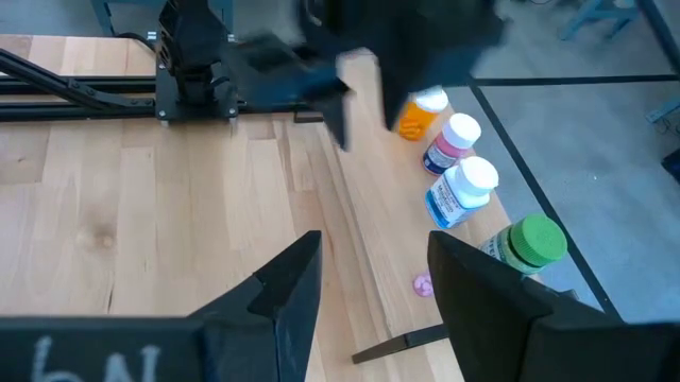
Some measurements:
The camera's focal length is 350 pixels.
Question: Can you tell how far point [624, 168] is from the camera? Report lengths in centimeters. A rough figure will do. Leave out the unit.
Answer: 196

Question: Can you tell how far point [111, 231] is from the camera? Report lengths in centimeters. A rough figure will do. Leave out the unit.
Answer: 45

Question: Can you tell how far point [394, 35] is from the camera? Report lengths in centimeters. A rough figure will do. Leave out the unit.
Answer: 19

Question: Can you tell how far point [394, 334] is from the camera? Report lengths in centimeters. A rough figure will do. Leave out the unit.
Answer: 32

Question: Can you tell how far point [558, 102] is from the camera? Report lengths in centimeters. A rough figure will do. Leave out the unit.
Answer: 216

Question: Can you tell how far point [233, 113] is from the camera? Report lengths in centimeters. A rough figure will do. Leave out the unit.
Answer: 57

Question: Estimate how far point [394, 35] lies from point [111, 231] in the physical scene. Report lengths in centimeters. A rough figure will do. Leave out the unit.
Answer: 45

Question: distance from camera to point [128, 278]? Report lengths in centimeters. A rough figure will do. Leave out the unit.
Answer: 43

